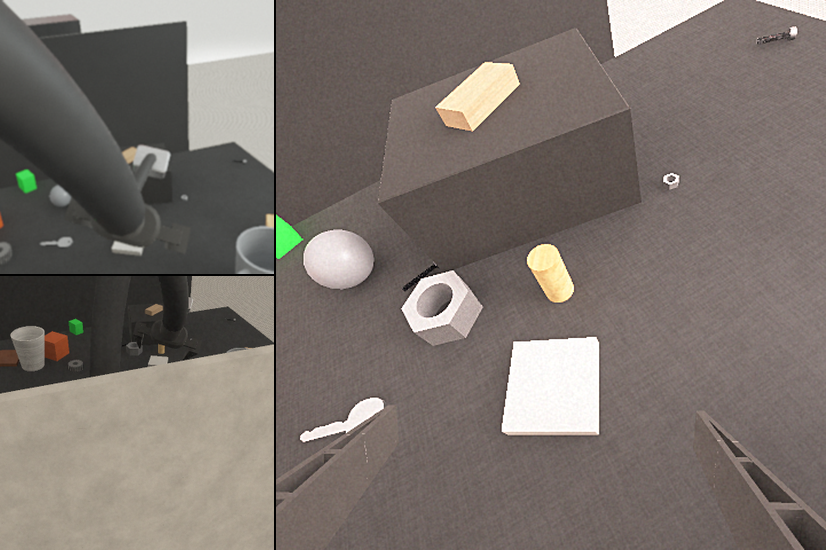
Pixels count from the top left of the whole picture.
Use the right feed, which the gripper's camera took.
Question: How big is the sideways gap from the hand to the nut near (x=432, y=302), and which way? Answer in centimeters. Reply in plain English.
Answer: Laterally, the nut near (x=432, y=302) lies away from the gripper tips by 8.2 cm left.

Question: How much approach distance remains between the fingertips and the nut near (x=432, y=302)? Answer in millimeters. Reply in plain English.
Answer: The forward distance from the fingertips along the gripper's axis to the nut near (x=432, y=302) is 105 mm.

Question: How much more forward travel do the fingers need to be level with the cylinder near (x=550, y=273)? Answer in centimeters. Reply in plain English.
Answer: Ignoring sideways offset, the cylinder near (x=550, y=273) is ahead of the fingertips along the tool axis by 7.1 cm.

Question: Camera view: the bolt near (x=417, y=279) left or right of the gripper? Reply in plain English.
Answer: The bolt near (x=417, y=279) lies to the gripper's left.

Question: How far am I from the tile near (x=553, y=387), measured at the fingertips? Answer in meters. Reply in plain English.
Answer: The straight-line distance between the gripper tips and the tile near (x=553, y=387) is 0.051 m.

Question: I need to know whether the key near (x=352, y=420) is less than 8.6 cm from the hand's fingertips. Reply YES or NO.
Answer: NO

